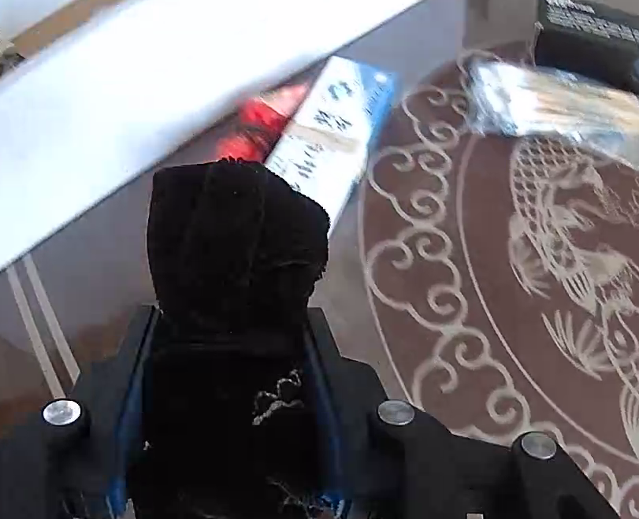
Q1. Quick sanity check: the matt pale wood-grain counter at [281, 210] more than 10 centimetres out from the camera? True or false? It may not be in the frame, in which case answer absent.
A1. absent

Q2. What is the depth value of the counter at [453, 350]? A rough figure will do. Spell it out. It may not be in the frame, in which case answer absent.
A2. Twenty-one centimetres

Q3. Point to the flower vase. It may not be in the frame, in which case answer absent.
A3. absent

